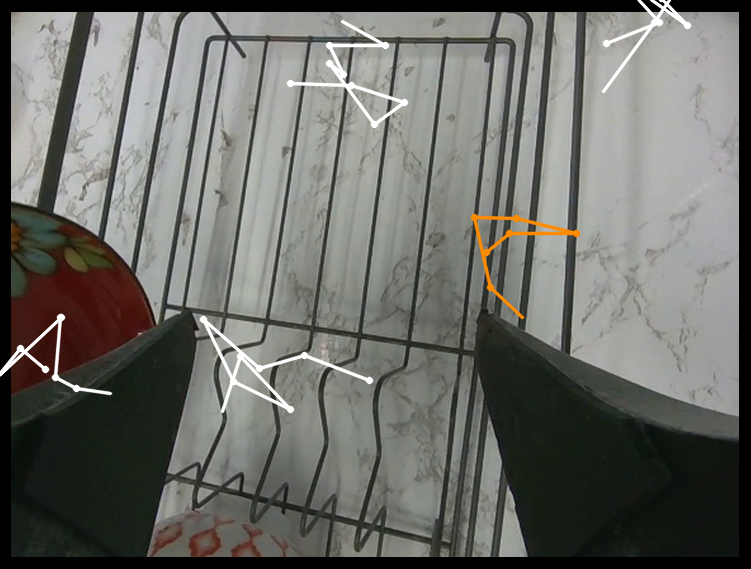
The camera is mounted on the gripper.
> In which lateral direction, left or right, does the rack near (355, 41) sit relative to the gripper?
Right.
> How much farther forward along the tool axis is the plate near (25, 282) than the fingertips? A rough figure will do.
4 cm.
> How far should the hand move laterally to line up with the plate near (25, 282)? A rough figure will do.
Left 12 cm.
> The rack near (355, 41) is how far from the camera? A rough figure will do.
36 cm.
